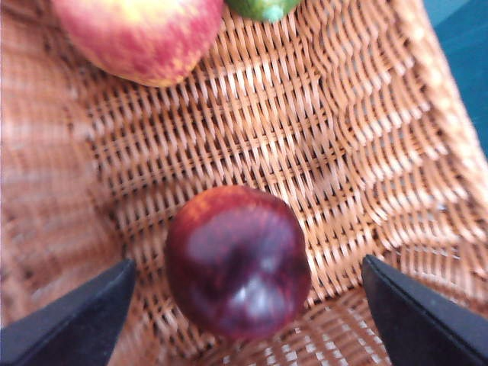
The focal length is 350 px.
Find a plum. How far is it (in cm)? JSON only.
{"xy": [238, 261], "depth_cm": 12.5}
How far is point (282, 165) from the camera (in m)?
0.191
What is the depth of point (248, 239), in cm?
12.7
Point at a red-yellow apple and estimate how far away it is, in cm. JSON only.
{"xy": [141, 34], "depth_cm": 13.1}
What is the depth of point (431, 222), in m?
0.165
